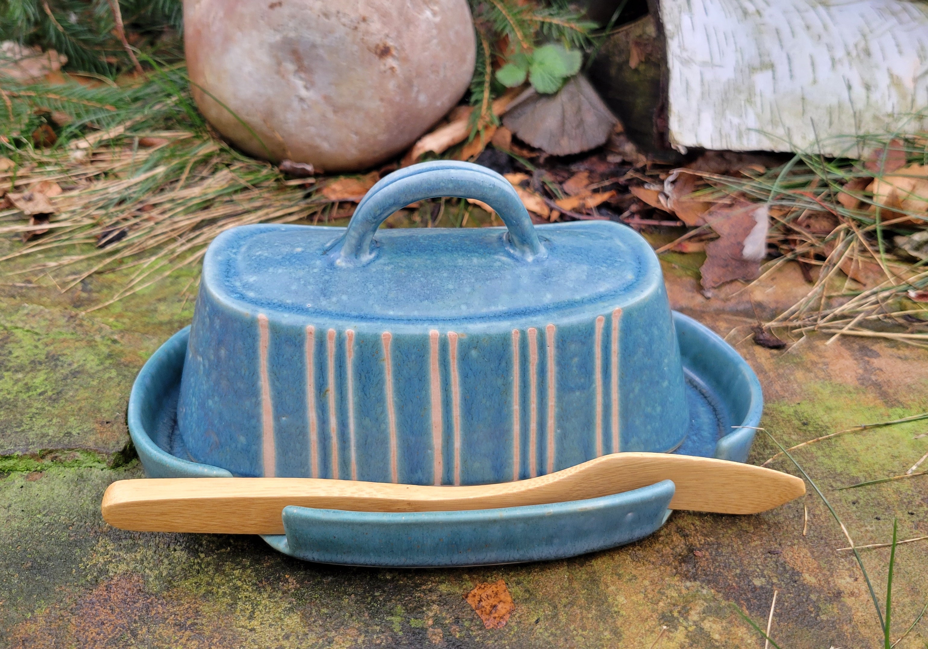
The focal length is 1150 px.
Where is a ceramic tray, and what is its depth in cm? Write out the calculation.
Pixel: (476, 530)
Opposite edges: (147, 474), (745, 456)
Size in the image = sqrt((745 - 147)^2 + (474 - 456)^2) = 598 px
Actual size: about 18.1 cm
Distance from the camera = focal length * actual size / size in the image = 1150 * 18.1 / 598 = 34.8 cm
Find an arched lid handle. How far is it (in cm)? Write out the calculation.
Pixel: (432, 188)
Opposite edges: (352, 216), (520, 200)
Size in the image = sqrt((520 - 352)^2 + (216 - 200)^2) = 169 px
Actual size: about 5.1 cm
Distance from the camera = focal length * actual size / size in the image = 1150 * 5.1 / 169 = 34.7 cm
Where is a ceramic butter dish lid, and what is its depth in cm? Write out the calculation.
Pixel: (430, 343)
Opposite edges: (188, 355), (674, 336)
Size in the image = sqrt((674 - 188)^2 + (355 - 336)^2) = 486 px
Actual size: about 14.6 cm
Distance from the camera = focal length * actual size / size in the image = 1150 * 14.6 / 486 = 34.5 cm
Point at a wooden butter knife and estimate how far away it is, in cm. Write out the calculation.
Pixel: (391, 497)
Opposite edges: (102, 508), (798, 480)
Size in the image = sqrt((798 - 102)^2 + (508 - 480)^2) = 697 px
Actual size: about 20.7 cm
Distance from the camera = focal length * actual size / size in the image = 1150 * 20.7 / 697 = 34.2 cm
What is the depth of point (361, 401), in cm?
33.9
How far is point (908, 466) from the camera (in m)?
0.41
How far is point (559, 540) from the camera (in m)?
0.35
